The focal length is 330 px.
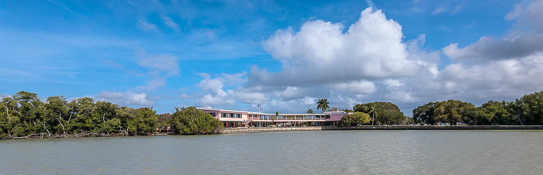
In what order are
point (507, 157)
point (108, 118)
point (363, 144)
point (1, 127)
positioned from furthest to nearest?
point (108, 118) > point (1, 127) > point (363, 144) > point (507, 157)

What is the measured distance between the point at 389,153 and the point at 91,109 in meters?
56.6

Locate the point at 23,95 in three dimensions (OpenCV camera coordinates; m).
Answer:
(-43.94, 1.44, 58.44)

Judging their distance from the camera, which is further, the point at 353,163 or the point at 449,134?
the point at 449,134

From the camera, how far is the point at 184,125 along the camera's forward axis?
69.4m

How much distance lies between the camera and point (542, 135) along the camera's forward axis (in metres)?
51.3

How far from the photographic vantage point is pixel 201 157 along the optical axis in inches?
1087

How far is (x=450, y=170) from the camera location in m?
19.8

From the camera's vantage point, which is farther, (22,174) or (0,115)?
(0,115)

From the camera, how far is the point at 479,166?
68.7ft

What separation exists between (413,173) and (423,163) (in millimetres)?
4160

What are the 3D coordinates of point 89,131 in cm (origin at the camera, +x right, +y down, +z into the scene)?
(-3513, 846, 6366)

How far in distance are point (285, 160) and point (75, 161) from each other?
53.6 ft

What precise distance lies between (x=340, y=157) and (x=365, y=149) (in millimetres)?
8376

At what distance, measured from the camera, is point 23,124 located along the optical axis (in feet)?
191

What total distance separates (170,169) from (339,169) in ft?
35.4

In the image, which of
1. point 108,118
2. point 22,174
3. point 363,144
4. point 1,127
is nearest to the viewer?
point 22,174

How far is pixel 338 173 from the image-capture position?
1916 centimetres

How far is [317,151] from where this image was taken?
32156 millimetres

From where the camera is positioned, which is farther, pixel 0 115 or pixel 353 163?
pixel 0 115

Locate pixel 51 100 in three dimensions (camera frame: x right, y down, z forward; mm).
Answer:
(-40634, 2365, 60906)

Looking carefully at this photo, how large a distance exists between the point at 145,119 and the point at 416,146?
2073 inches

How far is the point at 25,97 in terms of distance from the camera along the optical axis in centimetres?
5881
